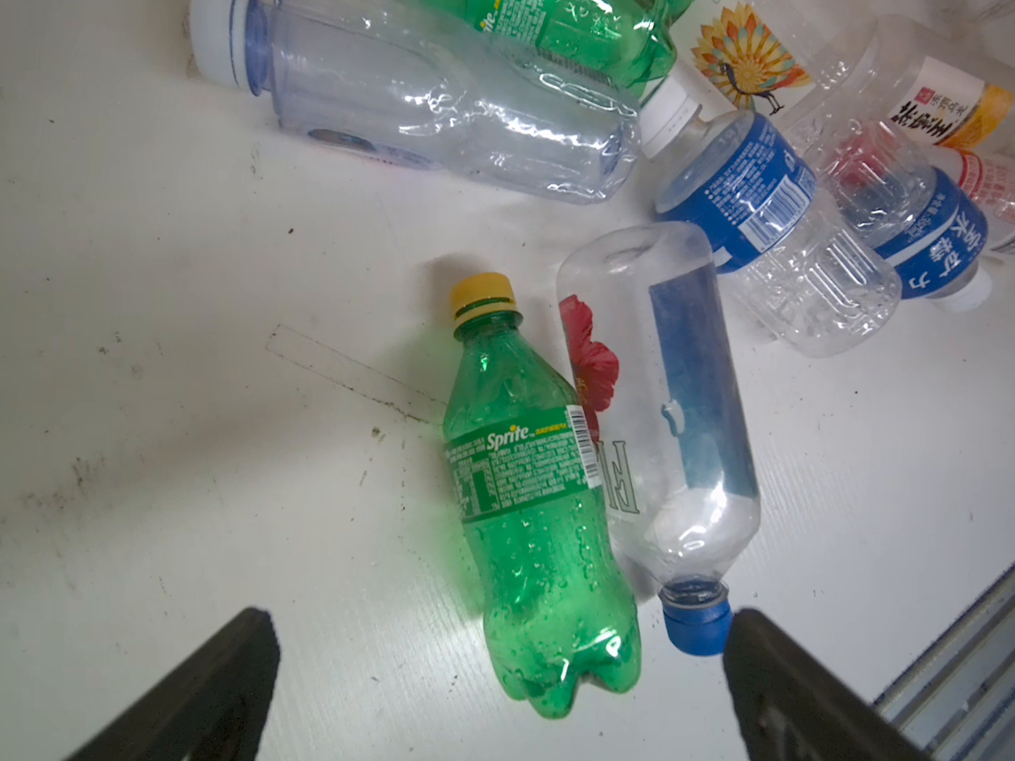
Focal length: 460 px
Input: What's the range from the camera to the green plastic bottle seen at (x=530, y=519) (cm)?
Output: 16.7 cm.
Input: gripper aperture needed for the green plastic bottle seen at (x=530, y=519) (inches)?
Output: 2.2 in.
